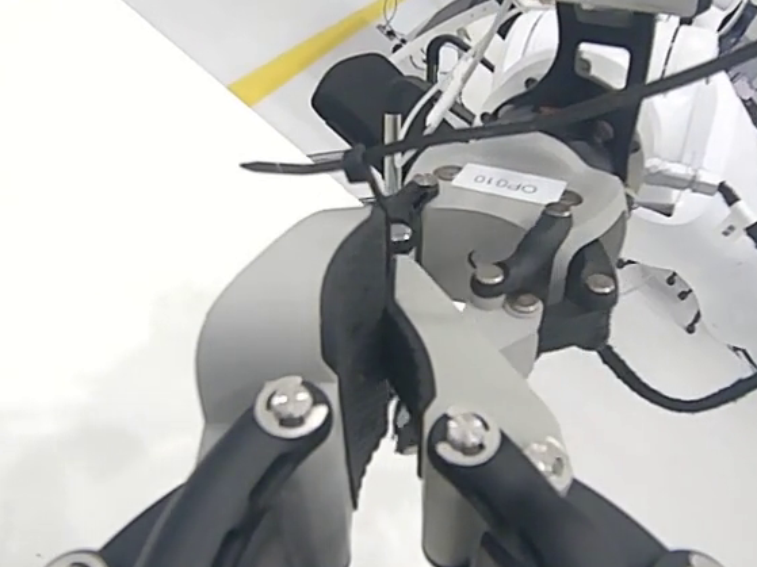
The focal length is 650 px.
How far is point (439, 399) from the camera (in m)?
0.096
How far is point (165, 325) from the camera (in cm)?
45.2
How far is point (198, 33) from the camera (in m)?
2.191
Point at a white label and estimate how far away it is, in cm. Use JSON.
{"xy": [477, 177], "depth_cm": 21.1}
